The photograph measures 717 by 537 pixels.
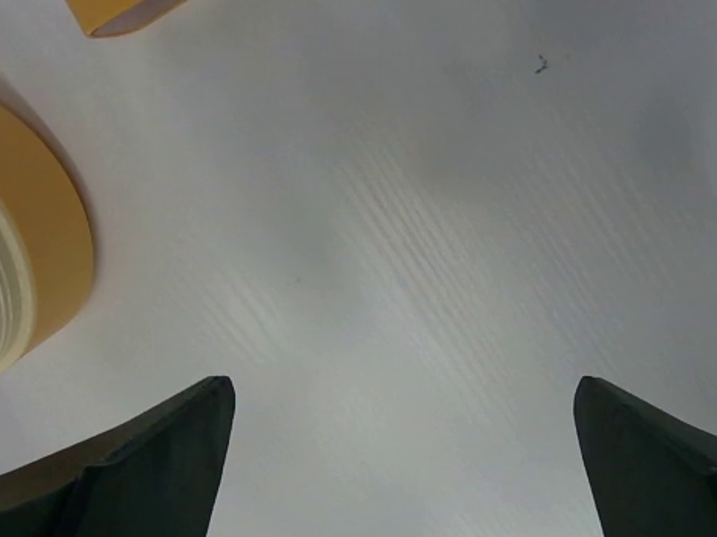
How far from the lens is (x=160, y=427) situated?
10.9 cm

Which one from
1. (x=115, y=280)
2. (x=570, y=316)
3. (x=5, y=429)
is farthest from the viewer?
(x=5, y=429)

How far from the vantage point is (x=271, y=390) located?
268 millimetres

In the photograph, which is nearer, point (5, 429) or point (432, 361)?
point (432, 361)

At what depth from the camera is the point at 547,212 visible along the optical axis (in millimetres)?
200

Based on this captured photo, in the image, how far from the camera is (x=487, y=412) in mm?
238

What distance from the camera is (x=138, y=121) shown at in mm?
236

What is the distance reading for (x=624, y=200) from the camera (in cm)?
19.0

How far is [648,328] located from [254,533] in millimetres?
222

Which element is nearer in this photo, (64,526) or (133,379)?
(64,526)

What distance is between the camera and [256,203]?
23.4 cm

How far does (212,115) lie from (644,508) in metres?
0.188

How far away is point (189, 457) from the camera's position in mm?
121

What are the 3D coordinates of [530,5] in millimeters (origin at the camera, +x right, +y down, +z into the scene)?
(50, -77, 179)

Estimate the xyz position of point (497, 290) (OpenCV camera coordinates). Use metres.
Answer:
(0.050, 0.008, 0.216)

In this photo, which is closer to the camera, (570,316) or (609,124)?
(609,124)

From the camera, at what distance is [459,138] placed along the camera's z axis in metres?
0.200

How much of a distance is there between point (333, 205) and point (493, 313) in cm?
7.0

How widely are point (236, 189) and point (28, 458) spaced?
0.222 m

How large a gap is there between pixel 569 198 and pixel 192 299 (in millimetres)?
157

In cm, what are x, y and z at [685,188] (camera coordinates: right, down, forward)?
(10.2, -2.5, 18.3)

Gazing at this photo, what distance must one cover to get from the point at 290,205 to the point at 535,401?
120 mm

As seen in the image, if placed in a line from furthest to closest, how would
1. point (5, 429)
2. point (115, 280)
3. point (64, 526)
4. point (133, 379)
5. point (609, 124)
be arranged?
point (5, 429)
point (133, 379)
point (115, 280)
point (609, 124)
point (64, 526)
